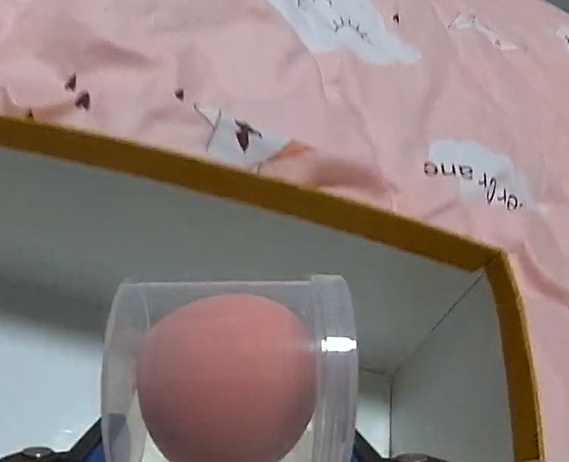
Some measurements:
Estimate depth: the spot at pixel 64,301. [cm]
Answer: 27.6 cm
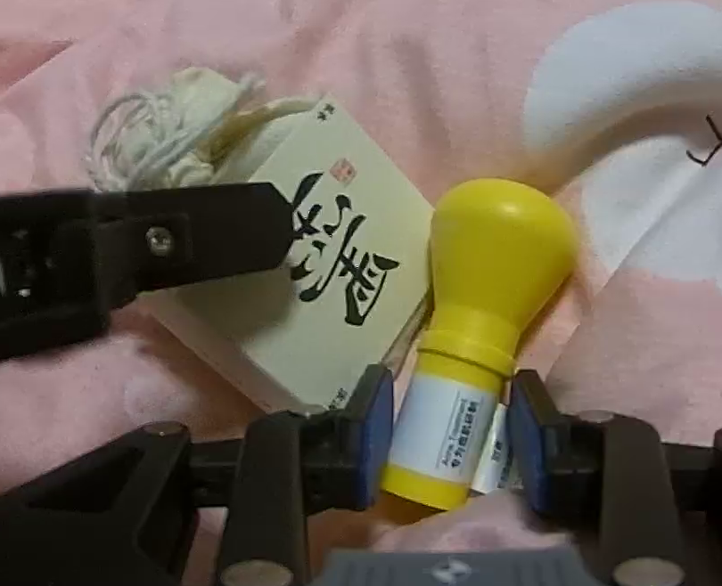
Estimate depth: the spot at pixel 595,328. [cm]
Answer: 14.1 cm
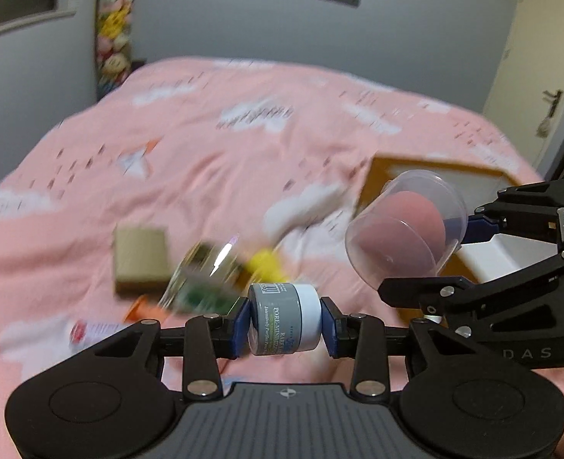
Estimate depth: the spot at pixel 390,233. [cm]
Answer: 14.6 cm
